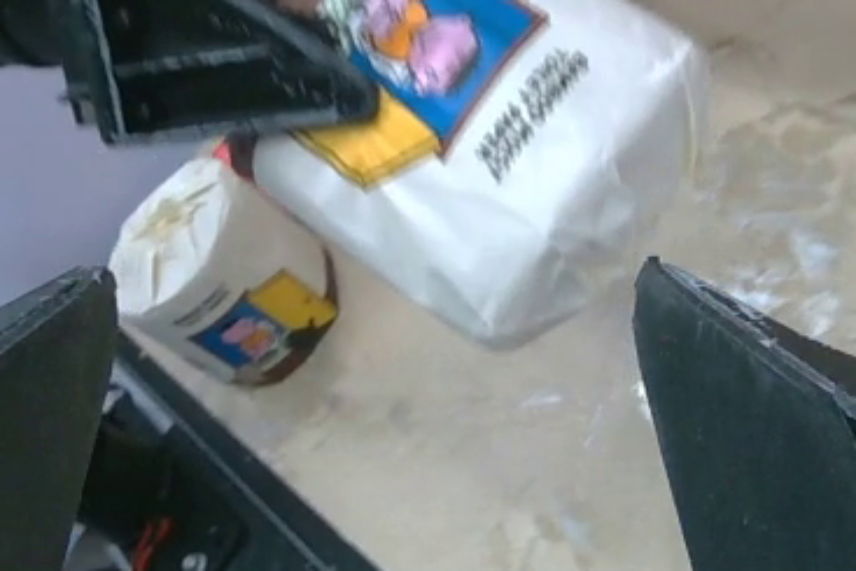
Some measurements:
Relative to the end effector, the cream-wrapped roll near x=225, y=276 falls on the left.
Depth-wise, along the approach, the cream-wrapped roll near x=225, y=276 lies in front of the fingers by 222 mm.
